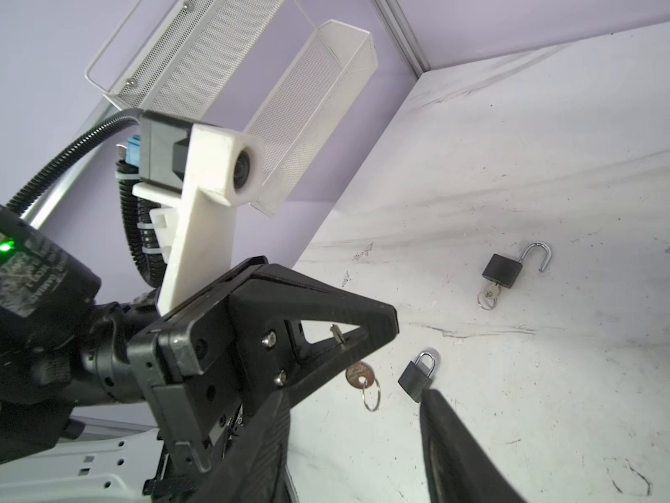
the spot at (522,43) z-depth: 47.3 cm
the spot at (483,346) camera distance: 29.4 cm
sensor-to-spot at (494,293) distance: 30.6 cm
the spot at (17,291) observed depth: 13.3 cm
